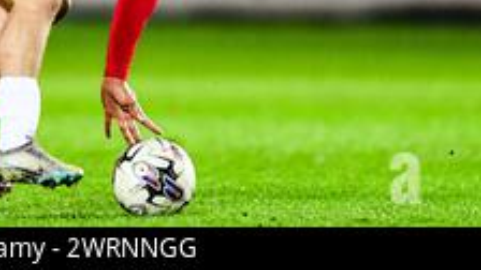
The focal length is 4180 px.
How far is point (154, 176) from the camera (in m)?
15.08
